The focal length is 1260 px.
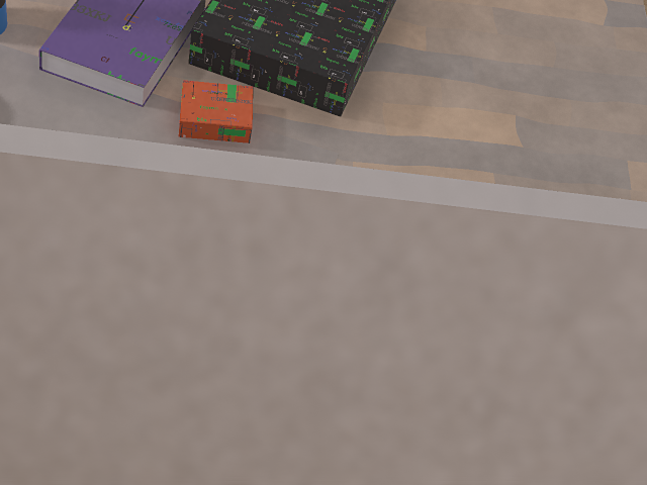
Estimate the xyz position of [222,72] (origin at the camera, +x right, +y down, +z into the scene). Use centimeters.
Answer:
(-12.2, -20.6, 152.6)

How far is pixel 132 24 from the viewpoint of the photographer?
1516 mm

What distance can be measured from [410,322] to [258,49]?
78.2 cm

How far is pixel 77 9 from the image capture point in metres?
1.518

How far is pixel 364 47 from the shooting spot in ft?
4.982

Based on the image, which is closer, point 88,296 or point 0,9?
point 88,296

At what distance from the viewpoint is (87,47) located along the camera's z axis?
4.855ft

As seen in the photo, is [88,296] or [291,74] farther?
[291,74]

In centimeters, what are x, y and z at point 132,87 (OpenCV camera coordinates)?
(-22.1, -18.0, 146.3)

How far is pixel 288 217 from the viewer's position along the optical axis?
2.283 feet

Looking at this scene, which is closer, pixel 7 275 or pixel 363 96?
pixel 7 275

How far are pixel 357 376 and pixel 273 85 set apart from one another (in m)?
0.754

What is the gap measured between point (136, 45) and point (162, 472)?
704mm

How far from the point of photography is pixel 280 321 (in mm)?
773

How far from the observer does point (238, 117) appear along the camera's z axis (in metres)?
1.453

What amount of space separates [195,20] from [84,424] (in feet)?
2.655

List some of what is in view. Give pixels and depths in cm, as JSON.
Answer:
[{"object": "box", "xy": [216, 111], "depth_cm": 145.4}]

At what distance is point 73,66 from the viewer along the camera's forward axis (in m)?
1.471
